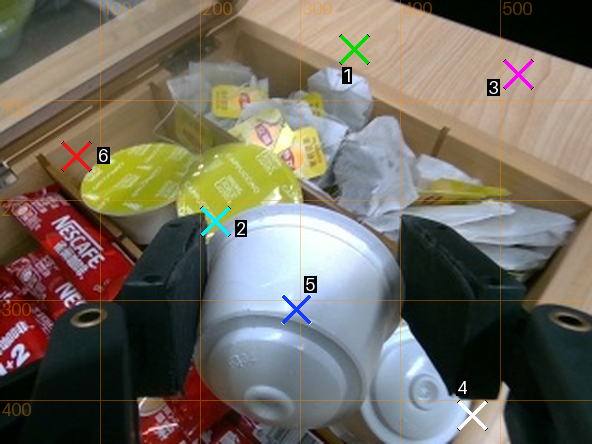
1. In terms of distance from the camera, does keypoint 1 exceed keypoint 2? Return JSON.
{"result": true}
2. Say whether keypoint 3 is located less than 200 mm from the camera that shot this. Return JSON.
{"result": false}
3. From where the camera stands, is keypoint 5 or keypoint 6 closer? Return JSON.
{"result": "keypoint 5"}
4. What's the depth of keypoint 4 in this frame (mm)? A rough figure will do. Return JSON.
{"result_mm": 129}
